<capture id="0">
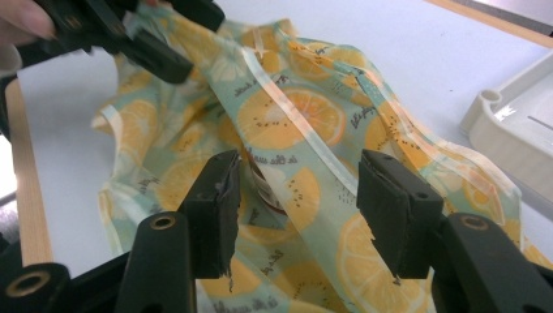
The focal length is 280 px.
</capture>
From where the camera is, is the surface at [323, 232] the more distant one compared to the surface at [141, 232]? yes
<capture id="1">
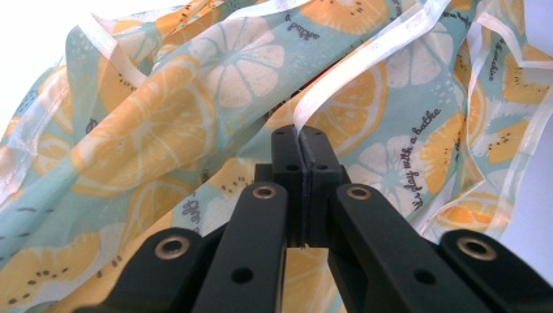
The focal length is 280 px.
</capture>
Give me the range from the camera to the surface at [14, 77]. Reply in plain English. The depth of the surface at [14, 77] is 19.6 cm.
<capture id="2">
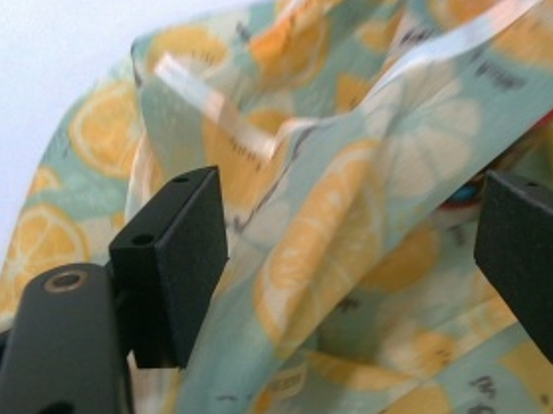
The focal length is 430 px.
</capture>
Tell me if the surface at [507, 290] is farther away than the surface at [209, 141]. no
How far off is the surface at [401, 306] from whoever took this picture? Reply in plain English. Measured from the camera, the surface at [401, 306] is 15.2 cm away.
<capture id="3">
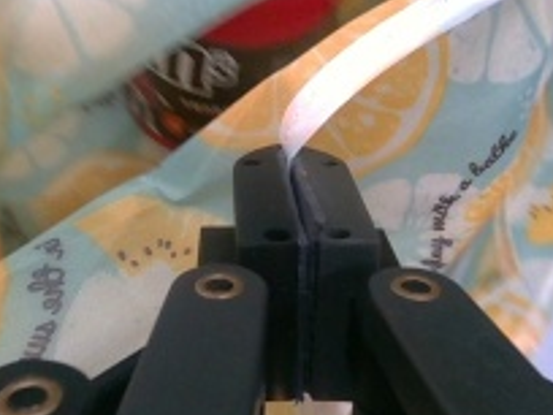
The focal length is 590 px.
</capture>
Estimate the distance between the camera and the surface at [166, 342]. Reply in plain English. The range from the camera to the surface at [166, 342] is 6.5 cm.
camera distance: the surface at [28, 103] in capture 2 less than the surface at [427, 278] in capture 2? no
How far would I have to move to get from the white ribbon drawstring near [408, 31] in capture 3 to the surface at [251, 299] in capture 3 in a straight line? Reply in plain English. A straight line from the white ribbon drawstring near [408, 31] in capture 3 to the surface at [251, 299] in capture 3 would be 5.7 cm long.
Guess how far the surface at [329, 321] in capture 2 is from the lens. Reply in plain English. By my estimate, the surface at [329, 321] in capture 2 is 15.2 cm from the camera.
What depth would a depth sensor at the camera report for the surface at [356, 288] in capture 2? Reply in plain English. From where the picture was taken, the surface at [356, 288] in capture 2 is about 15.6 cm away.
